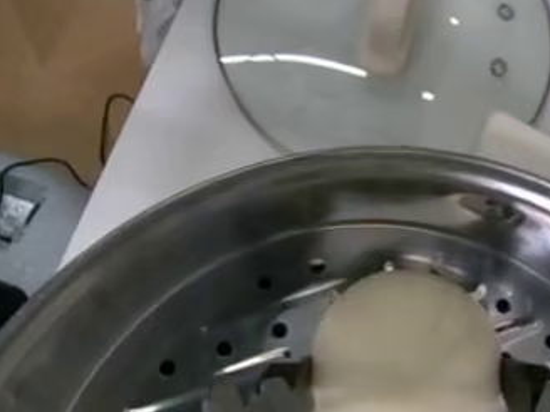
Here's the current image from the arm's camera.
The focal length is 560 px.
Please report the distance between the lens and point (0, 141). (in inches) Close to 52.2 inches.
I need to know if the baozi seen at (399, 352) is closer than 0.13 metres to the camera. nope
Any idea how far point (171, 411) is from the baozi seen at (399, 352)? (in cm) approx 9.8 centimetres
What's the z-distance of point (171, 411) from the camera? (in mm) That's 237 millimetres.
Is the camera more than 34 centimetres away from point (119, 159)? yep
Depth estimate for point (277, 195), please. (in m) Its depth is about 0.204 metres.
